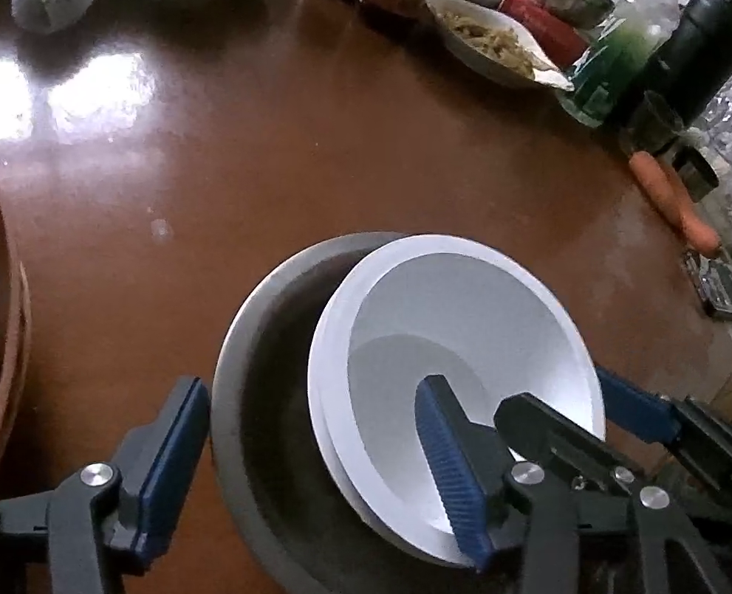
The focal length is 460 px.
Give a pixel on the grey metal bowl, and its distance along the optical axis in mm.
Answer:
[277, 417], 126 mm

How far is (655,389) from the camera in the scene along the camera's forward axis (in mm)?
271

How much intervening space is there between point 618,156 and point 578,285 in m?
0.266

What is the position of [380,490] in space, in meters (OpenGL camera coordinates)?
(0.004, -0.047, -0.103)

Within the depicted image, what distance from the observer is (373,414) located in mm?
166

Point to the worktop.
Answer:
(292, 164)

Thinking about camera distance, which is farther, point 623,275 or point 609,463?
point 623,275

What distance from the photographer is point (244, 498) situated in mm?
107

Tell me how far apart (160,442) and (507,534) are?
0.070 metres

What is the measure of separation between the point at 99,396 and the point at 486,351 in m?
0.150

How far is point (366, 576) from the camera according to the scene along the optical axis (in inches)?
4.40

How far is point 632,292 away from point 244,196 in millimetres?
293

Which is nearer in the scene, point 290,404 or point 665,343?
point 290,404

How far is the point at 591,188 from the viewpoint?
0.368m

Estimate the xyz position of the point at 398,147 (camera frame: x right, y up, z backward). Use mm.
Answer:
(22, 95, -278)

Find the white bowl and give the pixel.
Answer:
(458, 380)

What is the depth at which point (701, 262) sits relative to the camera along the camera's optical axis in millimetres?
399

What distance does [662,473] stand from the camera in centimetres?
22.9

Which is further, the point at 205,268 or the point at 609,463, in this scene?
the point at 205,268

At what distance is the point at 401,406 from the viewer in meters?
0.171
